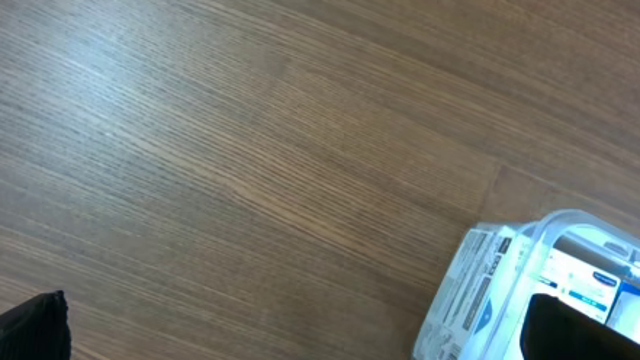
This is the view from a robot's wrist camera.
Depth of pixel (125,215) from the viewer (inches)?
Answer: Roughly 11.5 in
Pixel (171,187) is how far from the camera (inches)?
Answer: Roughly 11.7 in
What is the true 3D distance from pixel (125,215) to pixel (205,48) (inches)?
Answer: Roughly 4.7 in
How far is pixel (205,48) from where the picture was taken (inches)?
Answer: Roughly 11.9 in
Depth estimate for pixel (250,164), please. In inches, please.
Answer: Roughly 12.0 in
Camera-to-pixel (270,145) range (inches)?
Answer: Roughly 12.1 in
